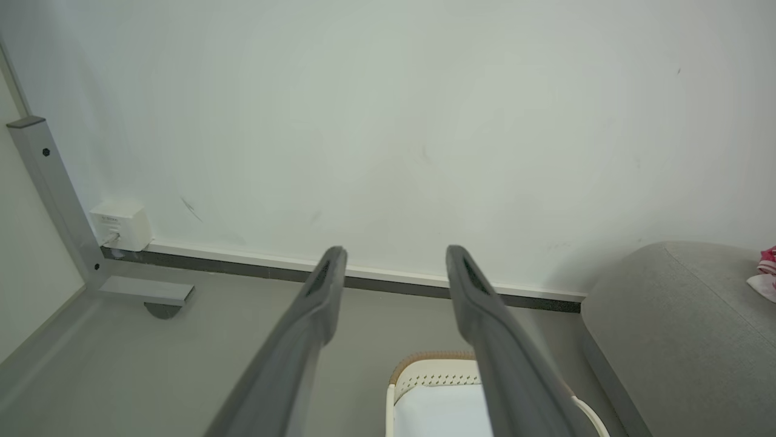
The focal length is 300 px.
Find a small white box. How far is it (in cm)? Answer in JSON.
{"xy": [119, 217], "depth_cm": 59.3}
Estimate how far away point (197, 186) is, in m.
0.60
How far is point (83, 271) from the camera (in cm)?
51.6
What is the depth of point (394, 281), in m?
0.76
